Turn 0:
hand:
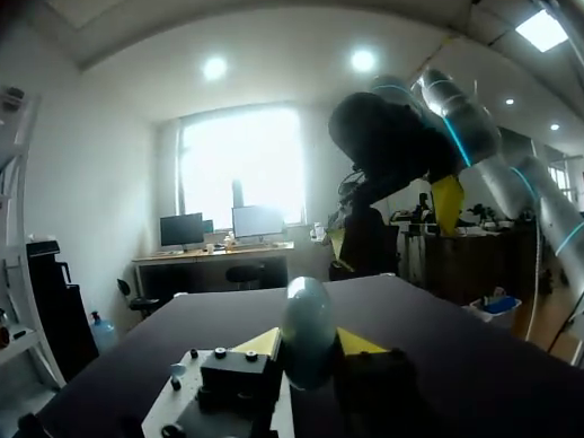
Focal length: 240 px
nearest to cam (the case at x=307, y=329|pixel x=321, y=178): case at x=307, y=329
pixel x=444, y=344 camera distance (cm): 24.9
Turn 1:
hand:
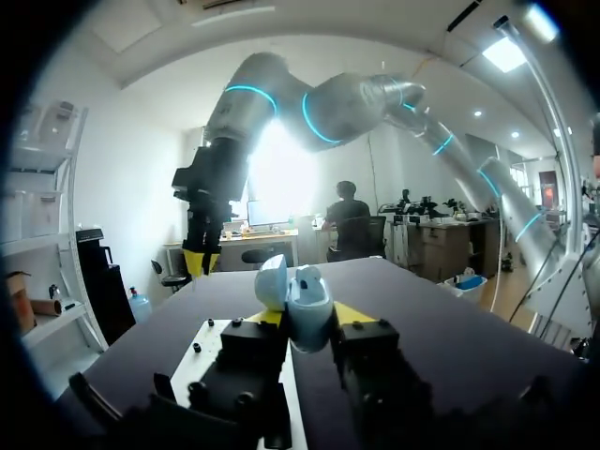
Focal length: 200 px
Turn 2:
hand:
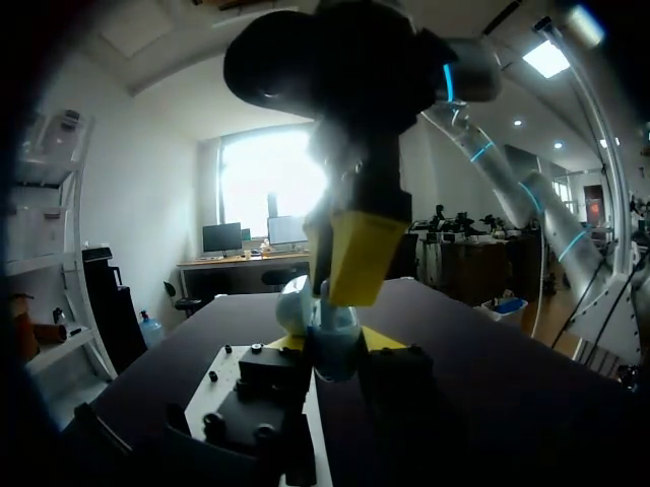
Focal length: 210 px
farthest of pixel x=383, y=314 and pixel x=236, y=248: pixel x=236, y=248
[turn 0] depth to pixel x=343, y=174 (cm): 280.6
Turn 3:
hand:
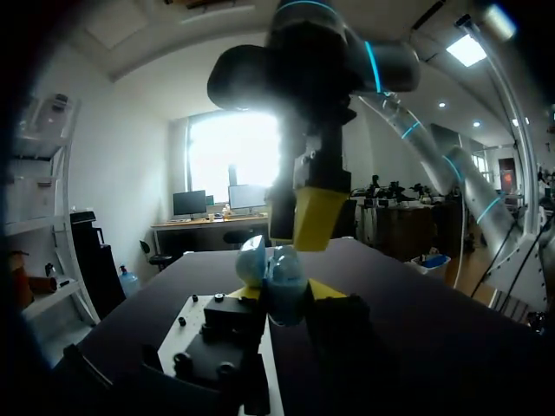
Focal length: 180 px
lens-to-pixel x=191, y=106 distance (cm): 215.8
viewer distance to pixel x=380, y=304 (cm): 24.7
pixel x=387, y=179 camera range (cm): 255.4
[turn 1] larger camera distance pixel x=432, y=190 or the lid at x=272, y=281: pixel x=432, y=190
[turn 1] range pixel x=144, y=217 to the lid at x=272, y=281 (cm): 240.5
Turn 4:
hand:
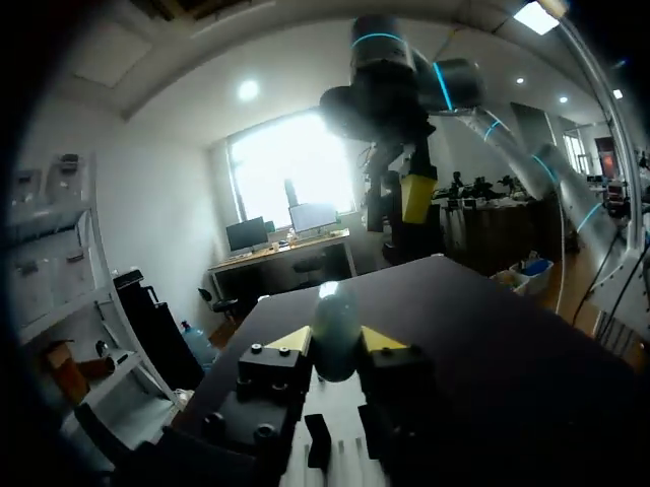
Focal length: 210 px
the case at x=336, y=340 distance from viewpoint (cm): 8.6
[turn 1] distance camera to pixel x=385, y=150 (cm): 273.0
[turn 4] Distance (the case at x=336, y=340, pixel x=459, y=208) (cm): 223.0
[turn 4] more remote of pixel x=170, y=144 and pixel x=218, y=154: pixel x=218, y=154
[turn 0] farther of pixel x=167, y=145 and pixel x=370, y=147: pixel x=167, y=145
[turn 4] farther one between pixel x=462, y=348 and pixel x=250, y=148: pixel x=250, y=148
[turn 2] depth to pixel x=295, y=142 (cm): 262.1
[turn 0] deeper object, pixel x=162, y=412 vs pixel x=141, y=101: pixel x=141, y=101
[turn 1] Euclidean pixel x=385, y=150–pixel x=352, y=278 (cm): 281.1
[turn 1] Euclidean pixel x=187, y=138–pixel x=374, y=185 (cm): 304.7
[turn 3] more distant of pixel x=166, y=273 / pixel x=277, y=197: pixel x=166, y=273
